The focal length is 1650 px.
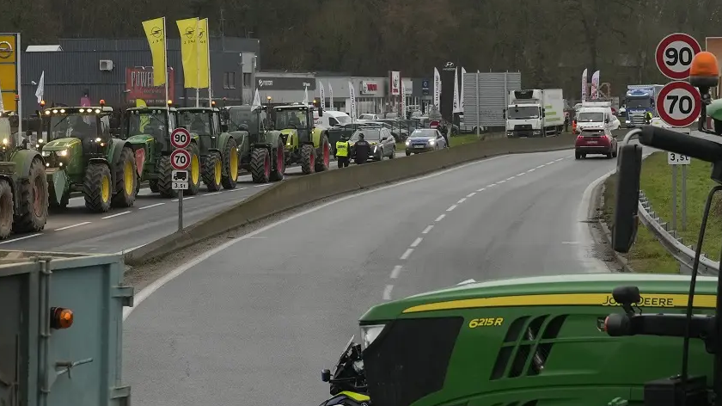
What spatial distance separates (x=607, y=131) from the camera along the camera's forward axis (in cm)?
6907

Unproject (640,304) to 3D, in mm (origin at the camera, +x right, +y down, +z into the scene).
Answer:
(1232, 445, 7280)

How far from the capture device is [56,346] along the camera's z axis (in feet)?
25.9

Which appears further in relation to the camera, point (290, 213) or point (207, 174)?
point (207, 174)

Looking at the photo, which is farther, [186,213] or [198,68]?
[198,68]

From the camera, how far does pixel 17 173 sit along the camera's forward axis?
35.7 meters

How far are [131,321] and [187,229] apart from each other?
36.9ft

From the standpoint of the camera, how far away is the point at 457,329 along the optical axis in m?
7.44

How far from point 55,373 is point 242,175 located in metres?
50.1

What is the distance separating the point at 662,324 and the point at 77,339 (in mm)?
2901

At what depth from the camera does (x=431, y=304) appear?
7.58 m

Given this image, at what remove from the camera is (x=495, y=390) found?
724cm

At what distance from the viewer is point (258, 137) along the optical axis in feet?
189

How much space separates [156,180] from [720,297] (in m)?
41.3

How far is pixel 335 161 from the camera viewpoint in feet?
234

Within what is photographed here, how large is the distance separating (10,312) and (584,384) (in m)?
2.64

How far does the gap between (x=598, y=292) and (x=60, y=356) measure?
2.60 meters

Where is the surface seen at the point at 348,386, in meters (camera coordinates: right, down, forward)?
(-0.09, 1.27, 11.37)

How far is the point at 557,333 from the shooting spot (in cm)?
721

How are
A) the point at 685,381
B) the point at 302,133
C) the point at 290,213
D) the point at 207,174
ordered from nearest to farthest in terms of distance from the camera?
1. the point at 685,381
2. the point at 290,213
3. the point at 207,174
4. the point at 302,133

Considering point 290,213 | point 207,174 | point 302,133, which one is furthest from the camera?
point 302,133

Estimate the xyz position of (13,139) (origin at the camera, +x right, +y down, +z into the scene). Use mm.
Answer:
(-8020, -1452, 38230)

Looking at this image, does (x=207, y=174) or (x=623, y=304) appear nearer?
(x=623, y=304)
